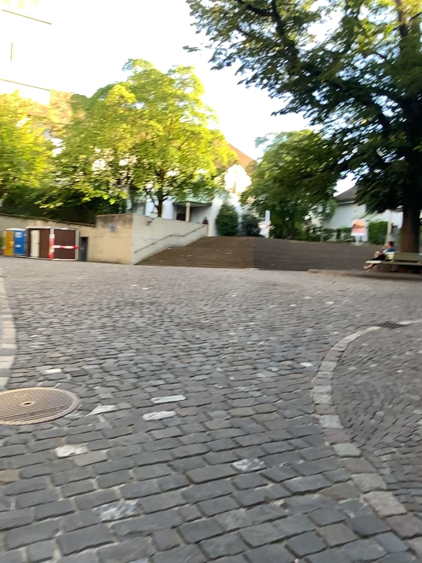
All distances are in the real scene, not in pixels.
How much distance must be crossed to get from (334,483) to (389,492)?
11.1 inches

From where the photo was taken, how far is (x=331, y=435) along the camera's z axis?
3.16 meters

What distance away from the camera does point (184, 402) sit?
3559mm

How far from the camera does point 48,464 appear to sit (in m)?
2.58

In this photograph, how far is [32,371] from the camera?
412 cm

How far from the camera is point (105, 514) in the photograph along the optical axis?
7.09 feet

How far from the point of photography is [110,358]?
4.57 m

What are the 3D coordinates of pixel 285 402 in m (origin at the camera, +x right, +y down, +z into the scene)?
(0.60, 1.01, 3.72)

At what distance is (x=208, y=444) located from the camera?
2.91m

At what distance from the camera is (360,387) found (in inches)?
161

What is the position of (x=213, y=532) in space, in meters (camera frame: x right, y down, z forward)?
(0.01, 1.15, 2.08)

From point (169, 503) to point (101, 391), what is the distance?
1581mm

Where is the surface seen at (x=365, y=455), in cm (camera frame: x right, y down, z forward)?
(96, 111, 289)

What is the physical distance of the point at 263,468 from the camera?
2.67 m

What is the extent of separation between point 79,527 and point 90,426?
40.7 inches

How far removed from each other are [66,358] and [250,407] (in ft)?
6.42
